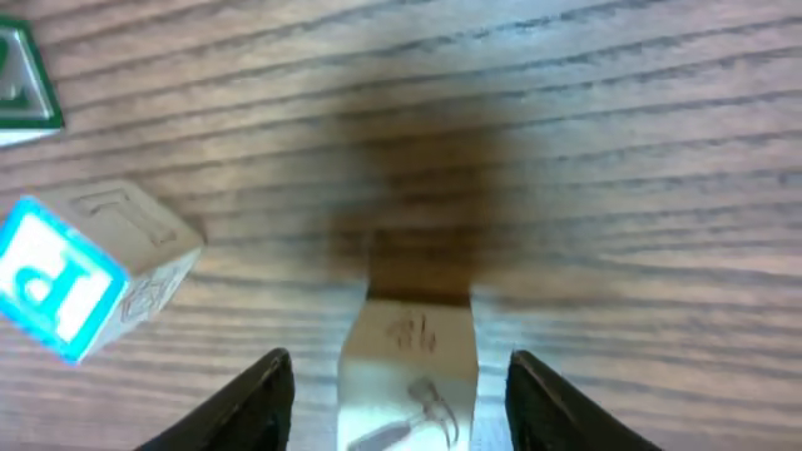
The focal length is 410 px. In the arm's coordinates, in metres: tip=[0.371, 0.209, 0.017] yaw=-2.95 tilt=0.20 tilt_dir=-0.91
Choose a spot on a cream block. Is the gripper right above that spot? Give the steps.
Cream block: at (410, 375)
Spot straight below the gripper: (396, 372)
Gap right in the image ≈ 0.003 m
Gap up in the image ≈ 0.006 m
Image right, in the arm's axes = (cos(yaw), sin(yaw)) = (cos(-2.95), sin(-2.95)) = (-0.982, -0.190)
Image up, in the arm's axes = (-sin(yaw), cos(yaw)) = (0.190, -0.982)
Move = gap right * image right + gap up * image up = 0.003 * (-0.982, -0.190) + 0.006 * (0.190, -0.982) = (-0.002, -0.006) m
Target = tip + move = (0.371, 0.209) + (-0.002, -0.006) = (0.369, 0.203) m
Length of the move = sqrt((-0.002)^2 + (-0.006)^2) = 0.006 m
Lined up (within 0.02 m)? 0.006 < 0.02, so yes
